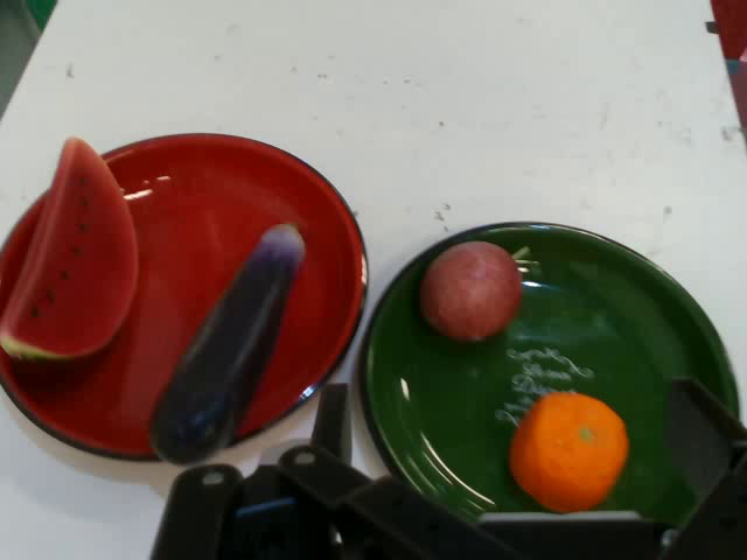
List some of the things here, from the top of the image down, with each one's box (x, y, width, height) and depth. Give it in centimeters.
- red plate: [0, 134, 366, 326]; 52.4 cm
- watermelon slice: [0, 138, 138, 221]; 42.8 cm
- green plate: [361, 223, 378, 301]; 46.9 cm
- purple eggplant: [149, 224, 156, 240]; 36.8 cm
- red round fruit: [420, 242, 102, 99]; 42.6 cm

